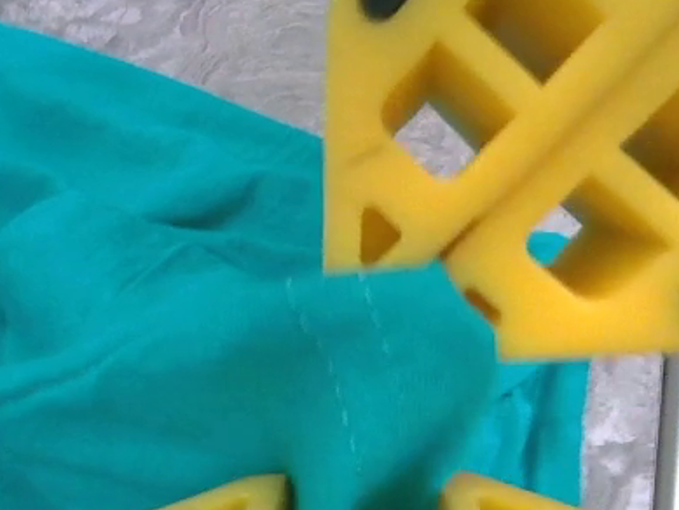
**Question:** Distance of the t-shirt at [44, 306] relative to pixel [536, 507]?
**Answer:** around 5.1 inches

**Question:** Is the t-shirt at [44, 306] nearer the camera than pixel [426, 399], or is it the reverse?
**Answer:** pixel [426, 399]

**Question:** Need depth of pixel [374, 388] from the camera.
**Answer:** around 2.8 inches

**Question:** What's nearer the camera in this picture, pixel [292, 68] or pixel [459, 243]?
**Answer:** pixel [459, 243]

